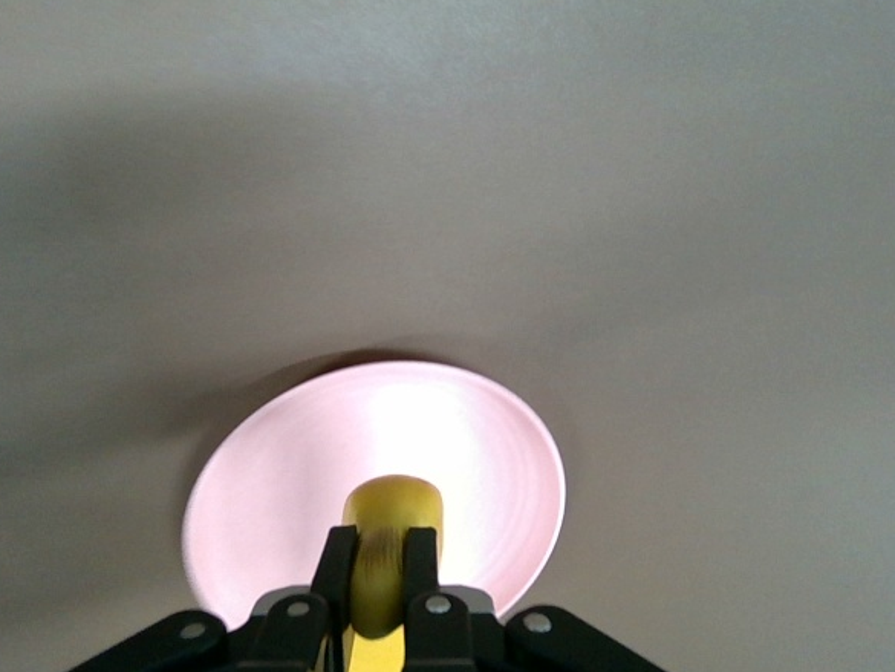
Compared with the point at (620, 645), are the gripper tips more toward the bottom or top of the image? Top.
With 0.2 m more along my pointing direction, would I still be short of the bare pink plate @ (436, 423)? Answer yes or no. No.
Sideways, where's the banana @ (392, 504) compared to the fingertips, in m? Right: 0.003 m.
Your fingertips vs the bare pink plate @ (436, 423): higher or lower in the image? Lower.
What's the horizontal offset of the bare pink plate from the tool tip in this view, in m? Right: 0.020 m.
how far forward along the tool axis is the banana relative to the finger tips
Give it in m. 0.007 m.
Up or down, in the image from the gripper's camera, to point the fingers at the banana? Up.
